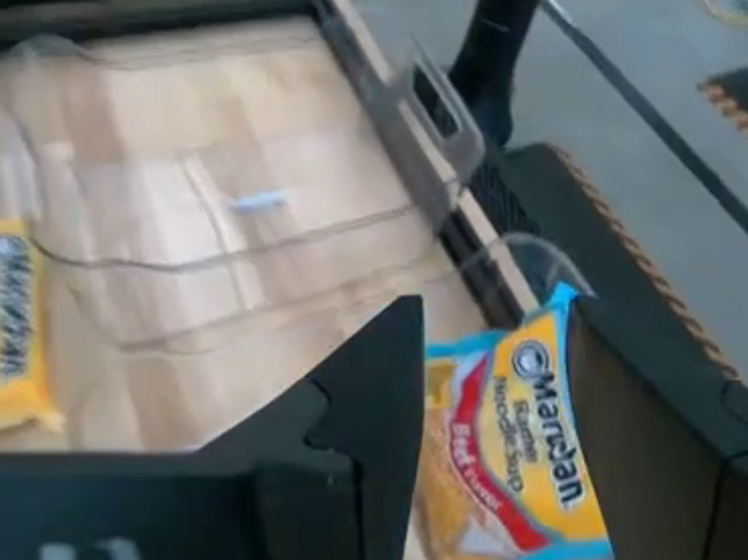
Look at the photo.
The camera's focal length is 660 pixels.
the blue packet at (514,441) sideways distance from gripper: Right by 0.023 m.
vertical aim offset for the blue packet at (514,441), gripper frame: Down by 0.173 m.
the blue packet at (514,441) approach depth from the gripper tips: 0.177 m.
